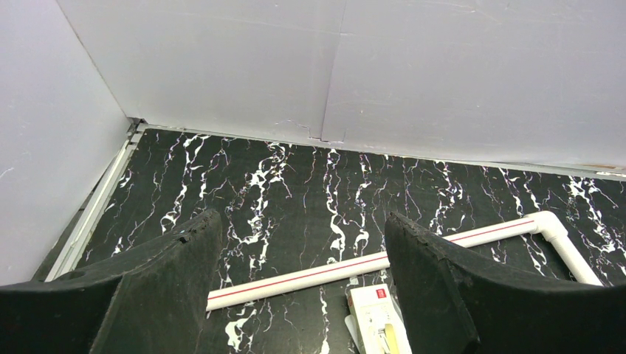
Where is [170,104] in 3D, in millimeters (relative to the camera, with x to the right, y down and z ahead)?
(-257, -143, 599)

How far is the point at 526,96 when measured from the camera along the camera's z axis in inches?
19.99

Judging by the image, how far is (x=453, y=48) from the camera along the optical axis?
1.473ft

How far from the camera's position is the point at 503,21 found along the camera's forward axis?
1.357 ft

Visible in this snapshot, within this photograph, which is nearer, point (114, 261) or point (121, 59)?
point (114, 261)

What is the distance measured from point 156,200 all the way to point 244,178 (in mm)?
153

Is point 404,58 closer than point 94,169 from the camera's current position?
Yes

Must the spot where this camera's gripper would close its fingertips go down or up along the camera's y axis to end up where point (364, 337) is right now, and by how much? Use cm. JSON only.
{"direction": "down", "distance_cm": 18.1}

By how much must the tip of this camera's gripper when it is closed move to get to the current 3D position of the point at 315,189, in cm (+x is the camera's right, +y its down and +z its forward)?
(1.7, -0.2, 42.4)

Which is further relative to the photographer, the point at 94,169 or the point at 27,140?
the point at 94,169

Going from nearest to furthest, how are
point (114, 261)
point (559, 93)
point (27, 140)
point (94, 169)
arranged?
point (114, 261), point (27, 140), point (559, 93), point (94, 169)

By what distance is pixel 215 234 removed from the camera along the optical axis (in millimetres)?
141

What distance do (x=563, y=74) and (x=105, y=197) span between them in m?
0.758

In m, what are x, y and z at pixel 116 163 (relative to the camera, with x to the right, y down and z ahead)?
(-0.361, -0.032, 0.600)

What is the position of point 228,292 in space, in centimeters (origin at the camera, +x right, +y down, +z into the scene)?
(-11.0, 15.7, 44.6)

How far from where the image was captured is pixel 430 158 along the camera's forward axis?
0.625 meters

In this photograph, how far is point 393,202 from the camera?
56.6cm

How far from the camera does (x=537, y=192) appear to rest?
594 millimetres

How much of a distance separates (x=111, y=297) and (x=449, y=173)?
627 millimetres

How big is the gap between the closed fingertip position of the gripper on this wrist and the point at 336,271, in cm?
34.4

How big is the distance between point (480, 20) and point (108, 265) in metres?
0.492

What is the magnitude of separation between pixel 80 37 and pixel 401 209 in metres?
0.597

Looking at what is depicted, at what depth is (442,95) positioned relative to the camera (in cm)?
51.6

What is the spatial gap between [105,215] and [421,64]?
0.556 meters

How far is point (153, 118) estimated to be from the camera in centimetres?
63.7

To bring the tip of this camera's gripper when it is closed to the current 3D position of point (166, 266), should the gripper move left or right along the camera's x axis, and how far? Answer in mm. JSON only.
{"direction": "left", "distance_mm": 38}

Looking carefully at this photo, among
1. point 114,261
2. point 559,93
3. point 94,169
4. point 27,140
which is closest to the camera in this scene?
point 114,261
